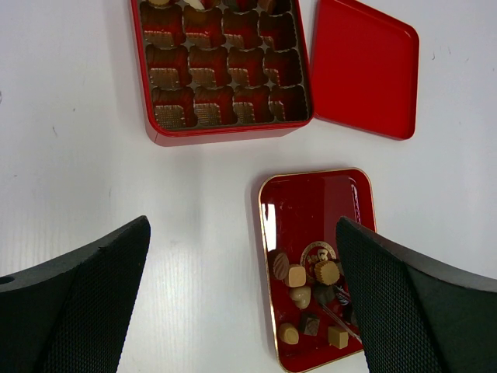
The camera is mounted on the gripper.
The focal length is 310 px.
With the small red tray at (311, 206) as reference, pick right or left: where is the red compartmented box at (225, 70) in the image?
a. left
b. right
a
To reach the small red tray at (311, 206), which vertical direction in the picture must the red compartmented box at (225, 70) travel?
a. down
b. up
a
